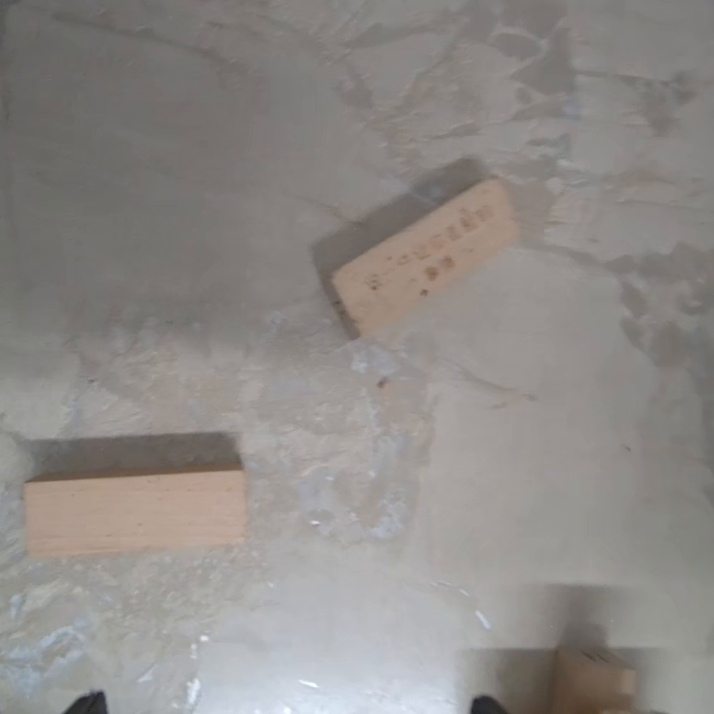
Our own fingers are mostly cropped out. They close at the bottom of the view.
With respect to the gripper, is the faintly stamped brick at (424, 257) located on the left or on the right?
right
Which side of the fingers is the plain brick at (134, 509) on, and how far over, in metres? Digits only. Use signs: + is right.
-0.052
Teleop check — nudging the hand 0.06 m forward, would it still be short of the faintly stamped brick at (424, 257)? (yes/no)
Yes
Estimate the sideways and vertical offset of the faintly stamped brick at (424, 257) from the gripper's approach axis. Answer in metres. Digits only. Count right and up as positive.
0.053, 0.053
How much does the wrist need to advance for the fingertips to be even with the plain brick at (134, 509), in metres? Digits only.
0.074
